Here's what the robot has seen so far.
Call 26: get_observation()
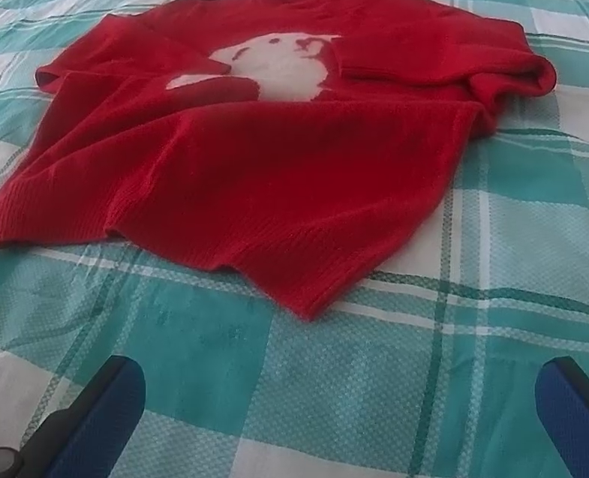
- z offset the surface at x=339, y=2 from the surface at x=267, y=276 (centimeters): 23.1
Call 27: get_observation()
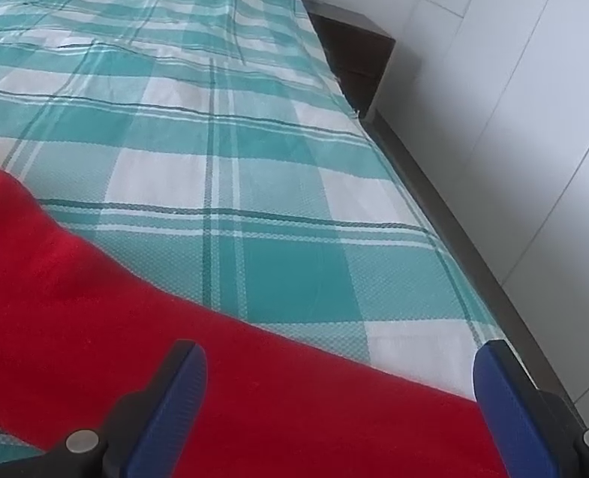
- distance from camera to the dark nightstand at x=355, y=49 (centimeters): 143.9
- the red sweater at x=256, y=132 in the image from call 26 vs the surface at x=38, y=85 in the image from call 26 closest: red sweater at x=256, y=132 in the image from call 26
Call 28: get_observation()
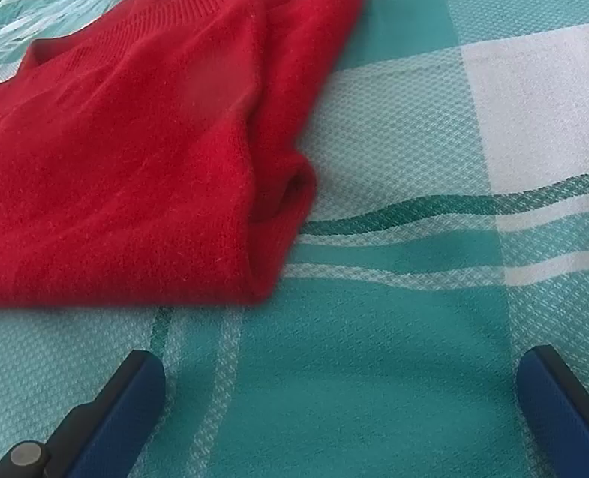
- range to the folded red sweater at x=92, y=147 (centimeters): 17.7
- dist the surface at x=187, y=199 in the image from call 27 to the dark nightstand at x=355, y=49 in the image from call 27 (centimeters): 128.7
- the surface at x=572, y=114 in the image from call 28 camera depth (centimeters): 12.2
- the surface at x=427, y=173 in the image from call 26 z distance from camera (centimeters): 27.0
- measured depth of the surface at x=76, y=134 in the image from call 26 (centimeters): 30.3
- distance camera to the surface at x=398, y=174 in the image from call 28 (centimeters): 13.1
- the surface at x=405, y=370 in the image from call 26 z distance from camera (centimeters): 19.8
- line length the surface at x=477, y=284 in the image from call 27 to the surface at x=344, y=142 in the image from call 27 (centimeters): 92.2
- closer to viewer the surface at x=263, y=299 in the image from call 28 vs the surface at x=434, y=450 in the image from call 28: surface at x=434, y=450 in the image from call 28
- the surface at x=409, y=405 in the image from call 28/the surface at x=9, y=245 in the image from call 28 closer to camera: surface at x=409, y=405 in the image from call 28
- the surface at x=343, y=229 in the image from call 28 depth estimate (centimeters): 12.3
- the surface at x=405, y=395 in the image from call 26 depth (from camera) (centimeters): 19.2
